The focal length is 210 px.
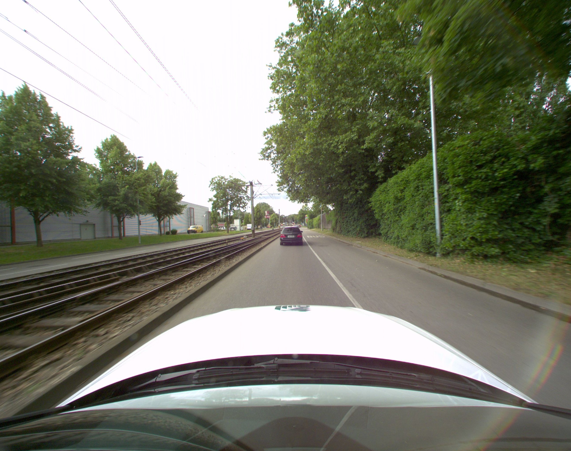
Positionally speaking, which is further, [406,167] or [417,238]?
[406,167]

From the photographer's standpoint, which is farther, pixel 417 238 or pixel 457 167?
pixel 417 238

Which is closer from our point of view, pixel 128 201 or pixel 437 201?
pixel 437 201

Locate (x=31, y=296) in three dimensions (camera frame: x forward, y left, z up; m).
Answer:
(4.87, 5.87, -1.62)

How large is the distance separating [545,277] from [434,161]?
4745 millimetres

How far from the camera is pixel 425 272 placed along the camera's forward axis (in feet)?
21.6

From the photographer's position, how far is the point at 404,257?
866 centimetres

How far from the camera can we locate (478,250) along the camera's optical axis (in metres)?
6.43

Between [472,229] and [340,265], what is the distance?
4.21m

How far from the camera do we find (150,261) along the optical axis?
9.98 m

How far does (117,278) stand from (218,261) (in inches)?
129

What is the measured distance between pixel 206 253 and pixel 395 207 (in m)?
10.9

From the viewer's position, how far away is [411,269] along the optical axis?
7143 mm

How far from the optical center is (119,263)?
1000cm

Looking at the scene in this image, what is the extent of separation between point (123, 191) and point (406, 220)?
2938 cm

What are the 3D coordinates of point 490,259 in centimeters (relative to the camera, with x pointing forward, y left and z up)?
(638, -601, -103)

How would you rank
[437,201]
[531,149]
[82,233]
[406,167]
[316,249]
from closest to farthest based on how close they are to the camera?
[531,149], [437,201], [406,167], [316,249], [82,233]

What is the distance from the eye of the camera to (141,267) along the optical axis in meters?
7.89

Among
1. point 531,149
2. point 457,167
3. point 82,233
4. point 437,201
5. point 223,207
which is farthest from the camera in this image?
point 223,207

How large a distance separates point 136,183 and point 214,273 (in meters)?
26.2

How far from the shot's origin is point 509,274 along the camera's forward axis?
5.20 metres

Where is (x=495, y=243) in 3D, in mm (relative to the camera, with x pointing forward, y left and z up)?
(6597, -6376, -590)

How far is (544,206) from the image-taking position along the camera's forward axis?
5.88m
